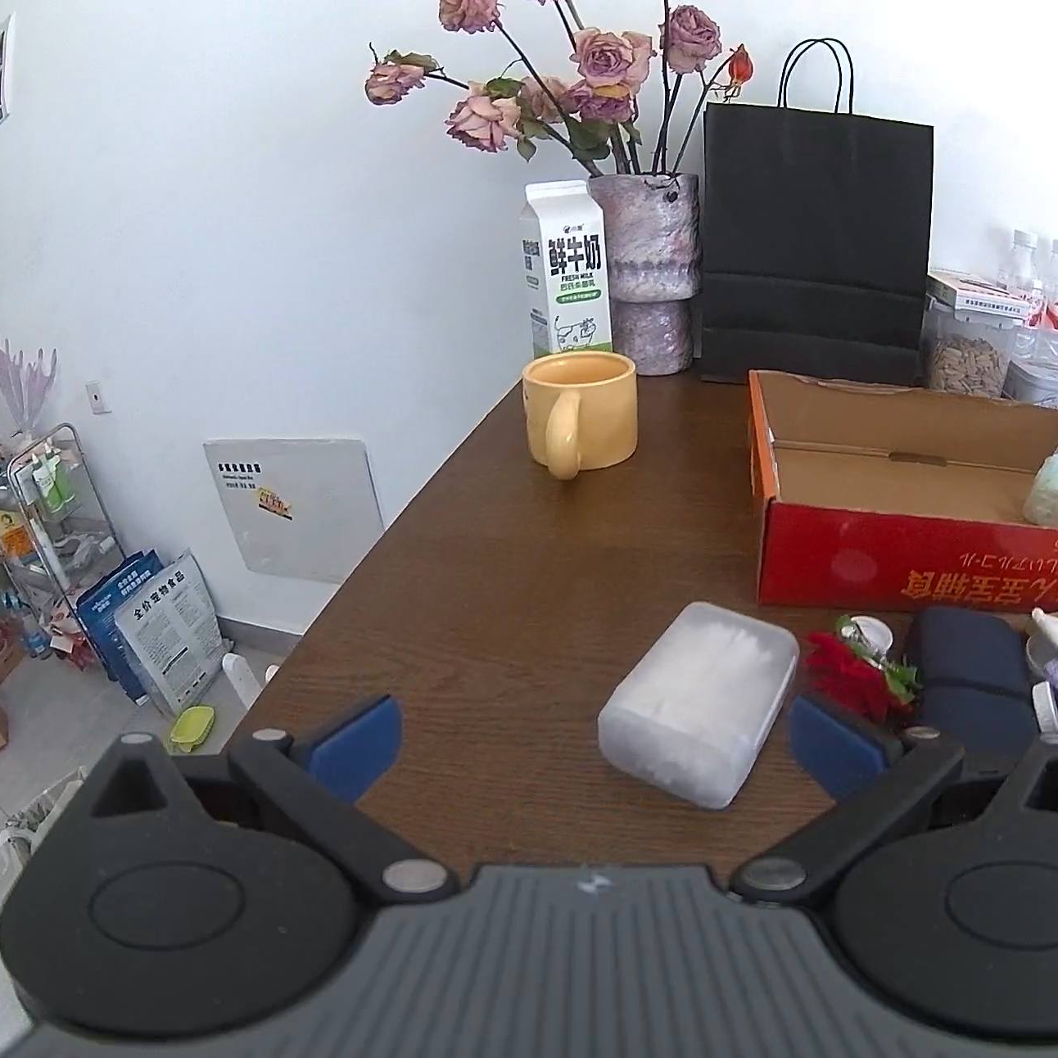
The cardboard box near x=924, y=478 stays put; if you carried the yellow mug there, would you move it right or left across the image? right
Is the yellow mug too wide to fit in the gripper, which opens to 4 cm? yes
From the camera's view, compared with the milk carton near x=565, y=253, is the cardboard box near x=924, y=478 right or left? right
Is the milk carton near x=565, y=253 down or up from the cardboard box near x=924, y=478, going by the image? up
